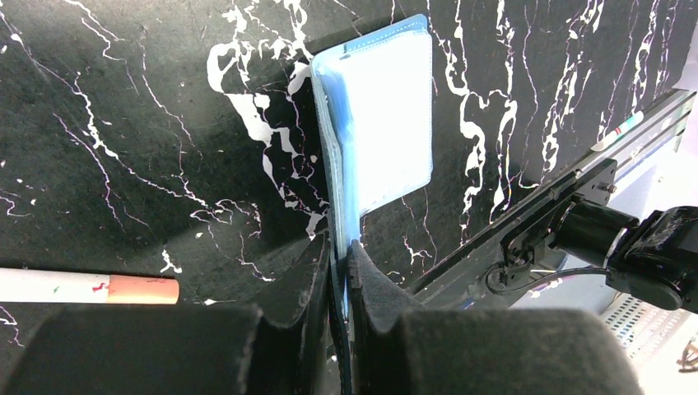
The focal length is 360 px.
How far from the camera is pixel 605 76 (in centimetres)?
34.3

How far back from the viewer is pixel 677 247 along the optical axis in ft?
0.961

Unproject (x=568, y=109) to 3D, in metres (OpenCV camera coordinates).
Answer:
(0.210, -0.085, 0.328)

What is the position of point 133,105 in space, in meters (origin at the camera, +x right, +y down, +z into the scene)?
(-0.085, -0.039, 0.143)

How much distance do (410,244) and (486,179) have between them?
0.288 feet

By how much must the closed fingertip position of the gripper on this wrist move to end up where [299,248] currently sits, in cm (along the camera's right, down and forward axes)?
(-2.4, 1.1, 6.8)

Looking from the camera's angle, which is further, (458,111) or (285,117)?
(458,111)

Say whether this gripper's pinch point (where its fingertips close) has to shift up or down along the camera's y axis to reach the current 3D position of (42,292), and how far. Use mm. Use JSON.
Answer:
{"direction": "down", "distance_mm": 19}

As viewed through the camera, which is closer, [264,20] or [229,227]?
[264,20]

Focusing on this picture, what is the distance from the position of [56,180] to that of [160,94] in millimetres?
53

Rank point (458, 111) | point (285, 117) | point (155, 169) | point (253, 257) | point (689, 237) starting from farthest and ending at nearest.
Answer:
point (689, 237) > point (458, 111) > point (253, 257) > point (285, 117) > point (155, 169)

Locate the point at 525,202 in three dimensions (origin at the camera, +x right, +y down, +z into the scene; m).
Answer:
(0.181, 0.002, 0.351)

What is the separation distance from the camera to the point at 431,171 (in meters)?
0.257

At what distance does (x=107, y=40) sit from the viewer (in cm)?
13.1

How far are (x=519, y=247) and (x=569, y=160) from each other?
104 mm

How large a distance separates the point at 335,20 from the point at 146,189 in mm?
121

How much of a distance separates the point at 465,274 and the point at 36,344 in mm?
344

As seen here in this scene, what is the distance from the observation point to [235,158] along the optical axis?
0.175m

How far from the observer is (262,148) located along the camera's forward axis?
18.1cm

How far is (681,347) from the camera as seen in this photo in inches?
21.97

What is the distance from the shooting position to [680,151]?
0.535m

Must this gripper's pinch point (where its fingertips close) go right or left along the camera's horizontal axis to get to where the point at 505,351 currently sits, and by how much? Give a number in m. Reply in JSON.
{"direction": "right", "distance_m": 0.017}

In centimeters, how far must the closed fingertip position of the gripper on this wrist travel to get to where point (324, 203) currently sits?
6.9

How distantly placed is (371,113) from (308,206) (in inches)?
2.54

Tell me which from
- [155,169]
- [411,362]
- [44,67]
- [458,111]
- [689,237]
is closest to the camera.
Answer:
[411,362]

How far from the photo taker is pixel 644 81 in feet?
1.288

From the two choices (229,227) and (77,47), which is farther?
(229,227)
